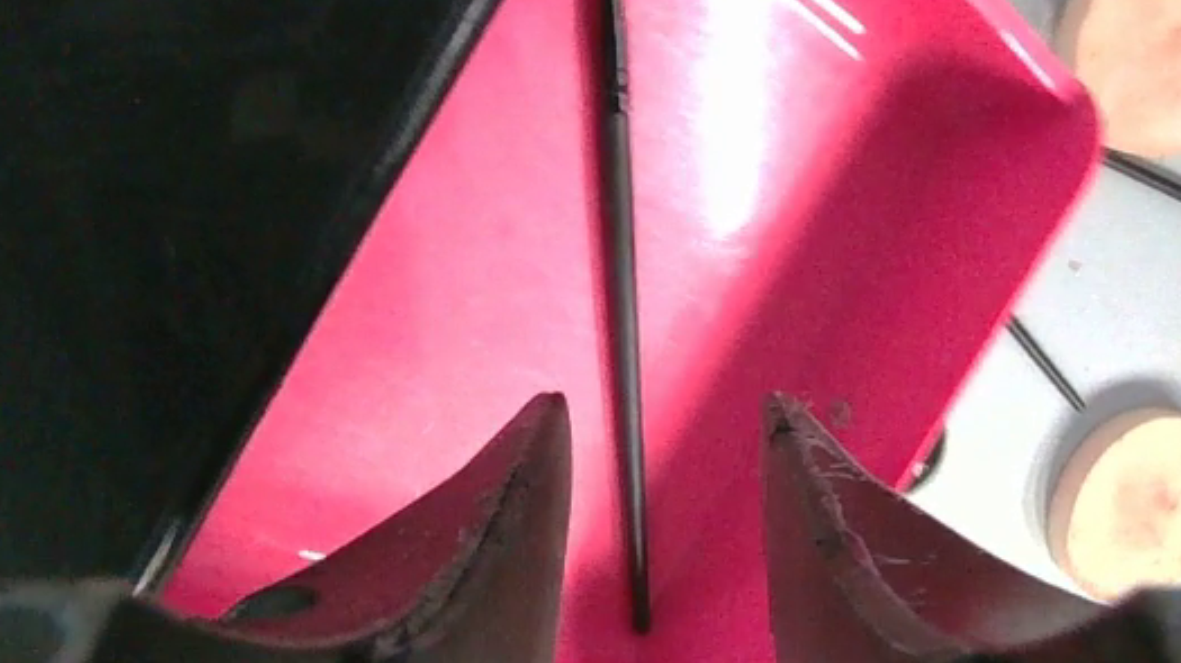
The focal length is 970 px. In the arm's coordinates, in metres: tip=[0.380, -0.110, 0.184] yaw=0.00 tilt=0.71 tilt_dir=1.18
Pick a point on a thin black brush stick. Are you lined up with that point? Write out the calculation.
Thin black brush stick: at (619, 205)
Where the gripper would land if lowered straight down: (580, 324)
Error right in the image ≈ 0.008 m
Error up in the image ≈ 0.025 m
Image right, in the arm's axes = (cos(yaw), sin(yaw)) = (cos(0.00), sin(0.00)) = (1.000, 0.000)
Image up, in the arm's axes = (-sin(yaw), cos(yaw)) = (0.000, 1.000)
Move = error right × image right + error up × image up = 0.008 × (1.000, 0.000) + 0.025 × (0.000, 1.000) = (0.008, 0.025) m
Target = tip + move = (0.380, -0.110) + (0.008, 0.025) = (0.388, -0.085) m
Length of the move = √(0.008² + 0.025²) = 0.026 m
Lined up (within 0.02 m)? 0.026 ≥ 0.02, so no
